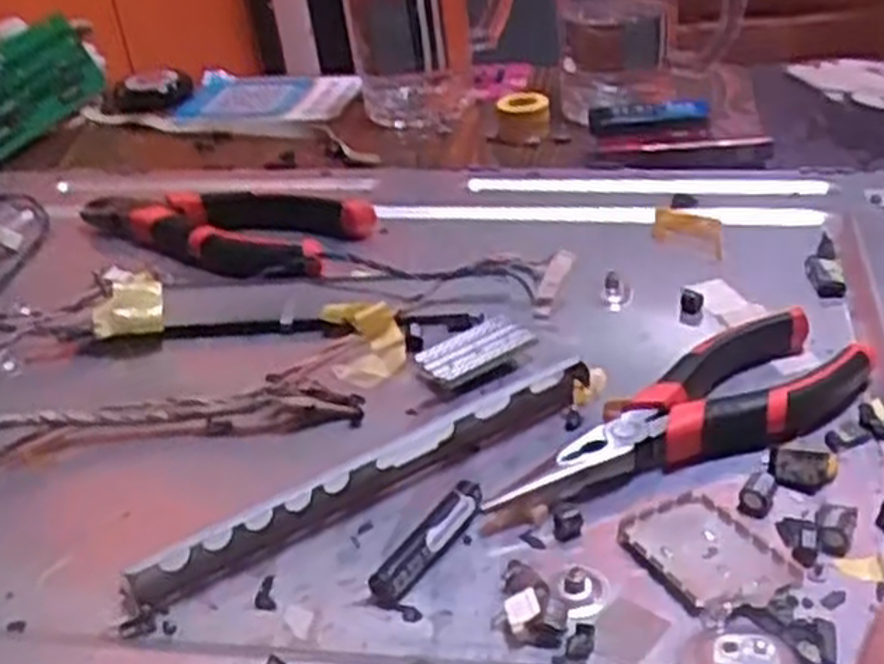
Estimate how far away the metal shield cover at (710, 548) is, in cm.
32.3
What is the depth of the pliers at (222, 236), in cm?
52.3
